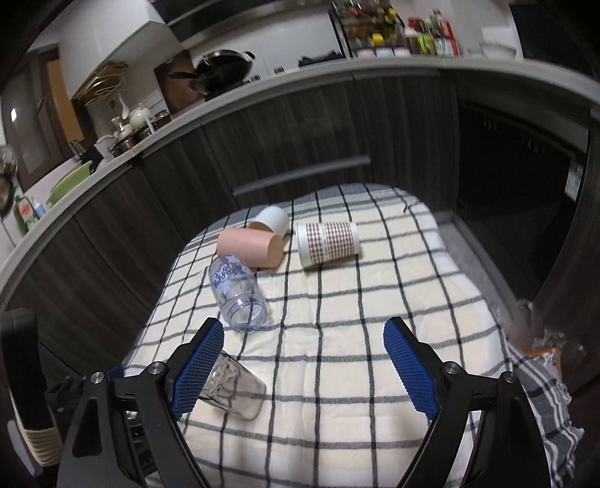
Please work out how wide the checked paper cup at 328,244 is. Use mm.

60 mm

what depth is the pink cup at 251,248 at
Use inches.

14.6 in

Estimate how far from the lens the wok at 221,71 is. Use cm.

69.9 cm

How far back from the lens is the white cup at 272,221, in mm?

408 mm

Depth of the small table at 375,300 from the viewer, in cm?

29.4 cm

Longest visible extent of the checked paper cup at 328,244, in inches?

3.6 in

